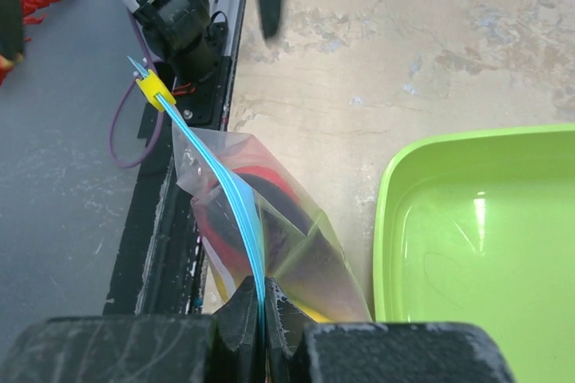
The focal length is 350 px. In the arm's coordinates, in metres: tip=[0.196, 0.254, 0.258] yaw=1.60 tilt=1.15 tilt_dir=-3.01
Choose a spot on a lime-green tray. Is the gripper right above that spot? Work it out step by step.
Lime-green tray: at (488, 229)
Spot straight below the gripper: (315, 319)
Offset right in the image ≈ 0.188 m
Offset up in the image ≈ 0.085 m
Image right, in the arm's axes = (cos(yaw), sin(yaw)) = (cos(1.60), sin(1.60)) = (-0.029, 1.000)
Image up, in the arm's axes = (-sin(yaw), cos(yaw)) = (-1.000, -0.029)
Move = offset right * image right + offset up * image up = 0.188 * (-0.029, 1.000) + 0.085 * (-1.000, -0.029) = (-0.090, 0.186) m
Target = tip + move = (0.196, 0.254) + (-0.090, 0.186) = (0.106, 0.440) m
Length of the move = sqrt((-0.090)^2 + 0.186^2) = 0.207 m
Lined up (within 0.02 m)? 0.207 >= 0.02, so no
